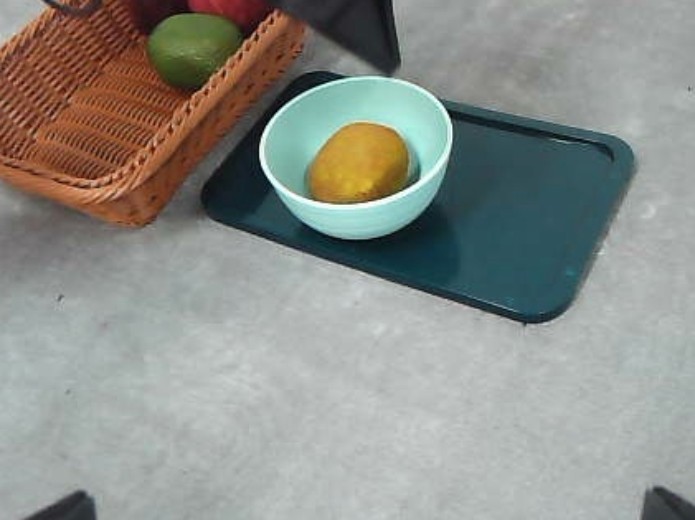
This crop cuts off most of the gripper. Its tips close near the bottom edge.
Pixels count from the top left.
Compute the depth of the bowl at <296, 132> in camera coordinates. Give it in millimeters. Reply in plain English.
=> Close to 490 mm.
Q: in the end effector's frame, how should the end effector translate to align with the bowl at <296, 132>, in millimeters? Reply in plain English.
=> Move the gripper 48 mm to the left and 19 mm up.
